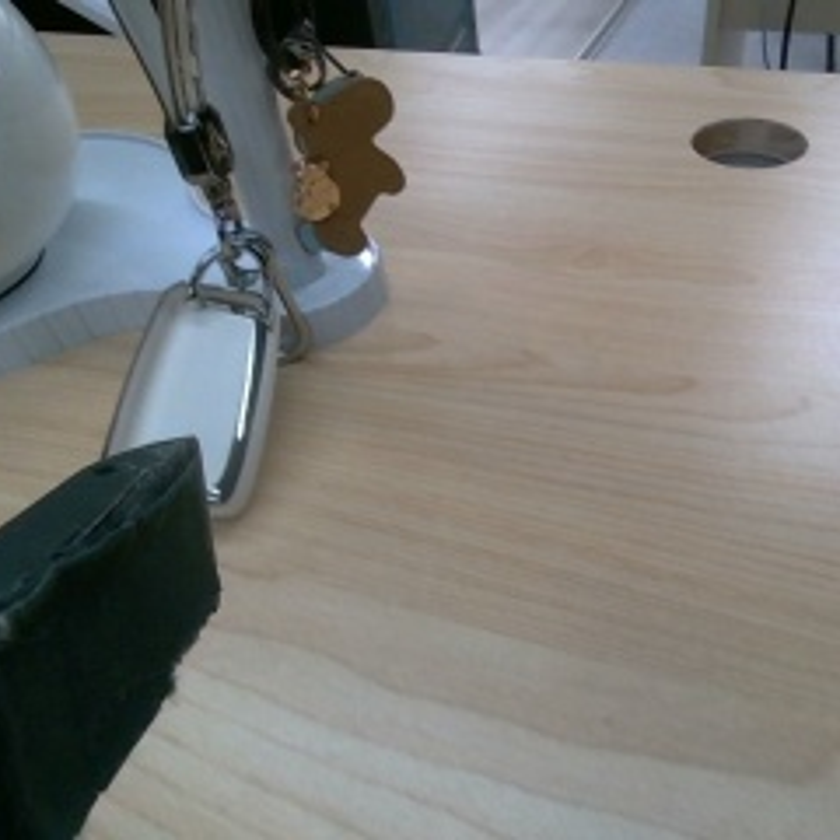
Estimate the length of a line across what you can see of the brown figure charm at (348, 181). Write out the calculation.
True span ≈ 5.5 cm
Edges: (340, 79), (354, 253)
Span in the image = sqrt((354 - 340)^2 + (253 - 79)^2) = 175 px
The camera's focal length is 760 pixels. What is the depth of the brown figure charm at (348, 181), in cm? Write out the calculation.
Distance = focal length * true span / span in the image = 760 * 5.5 / 175 = 23.9 cm
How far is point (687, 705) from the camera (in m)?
0.16
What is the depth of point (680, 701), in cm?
15.7
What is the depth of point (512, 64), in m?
0.42
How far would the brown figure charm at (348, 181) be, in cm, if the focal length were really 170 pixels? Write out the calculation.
Distance = focal length * true span / span in the image = 170 * 5.5 / 175 = 5.3 cm
